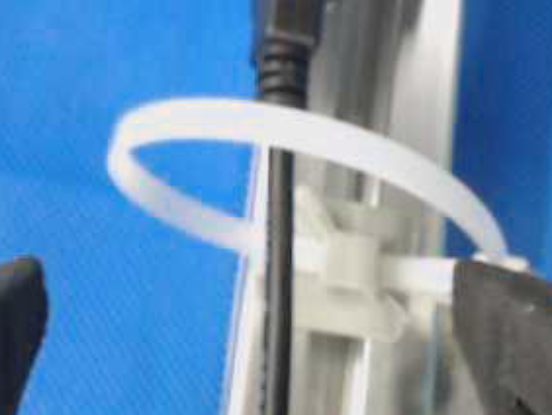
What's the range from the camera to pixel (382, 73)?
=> Its depth is about 0.201m.
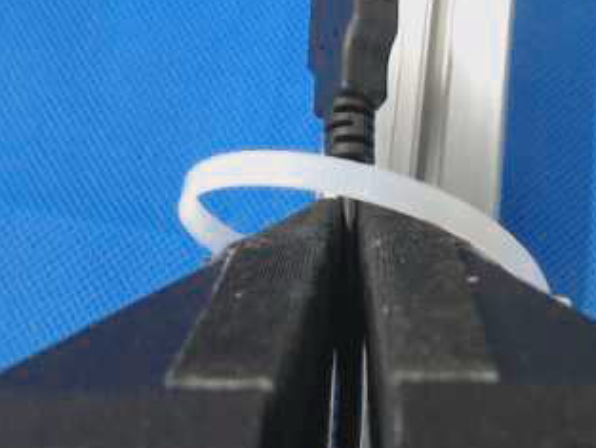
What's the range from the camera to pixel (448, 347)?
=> Its depth is about 0.102m.
